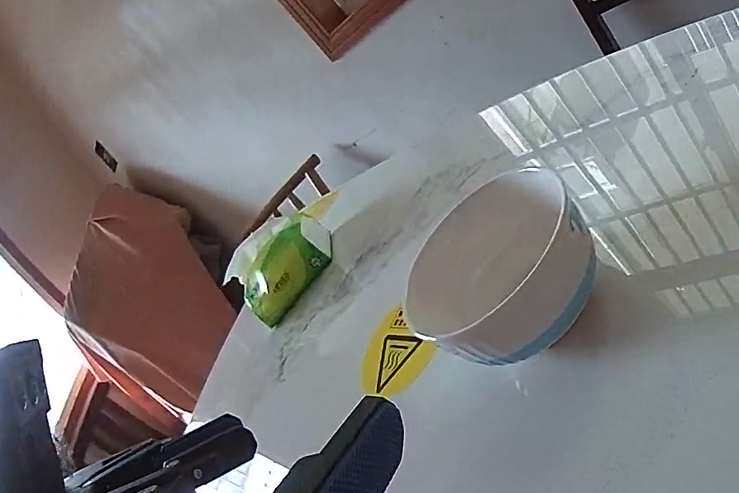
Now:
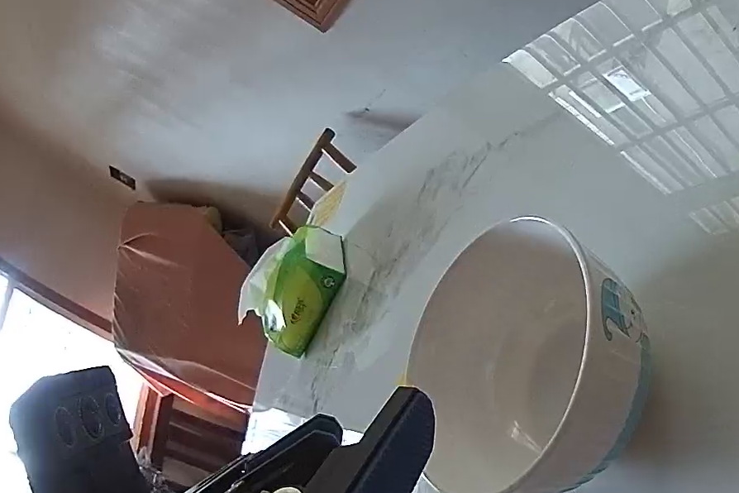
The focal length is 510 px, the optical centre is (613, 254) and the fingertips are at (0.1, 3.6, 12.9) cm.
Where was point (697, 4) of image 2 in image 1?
[670, 97]
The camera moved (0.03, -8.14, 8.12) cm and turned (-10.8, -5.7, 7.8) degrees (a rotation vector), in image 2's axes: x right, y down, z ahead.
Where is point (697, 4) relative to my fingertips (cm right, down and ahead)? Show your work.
In image 1: (670, 97)
Lens distortion: too large to triangulate
Depth ≈ 29.5 cm
Right of the camera ≈ 5.3 cm
Down from the camera ≈ -15.9 cm
Offset = (right, down, depth) - fingertips = (5.3, -15.9, 29.5) - (0.1, 3.6, 12.9) = (5.2, -19.5, 16.6) cm
If I closed now, would that point be between the fingertips? no
